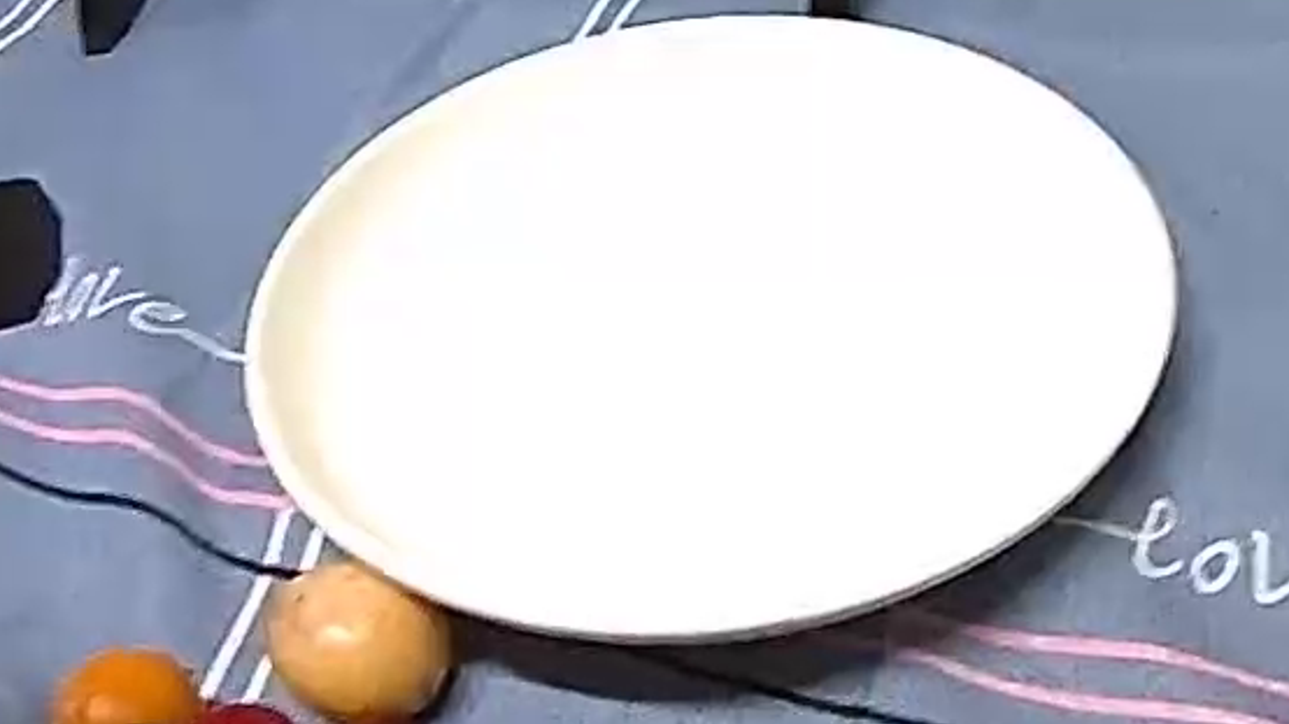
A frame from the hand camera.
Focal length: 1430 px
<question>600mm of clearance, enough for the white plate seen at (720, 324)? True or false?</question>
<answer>True</answer>
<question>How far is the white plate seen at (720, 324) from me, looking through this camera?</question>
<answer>Approx. 16.3in</answer>
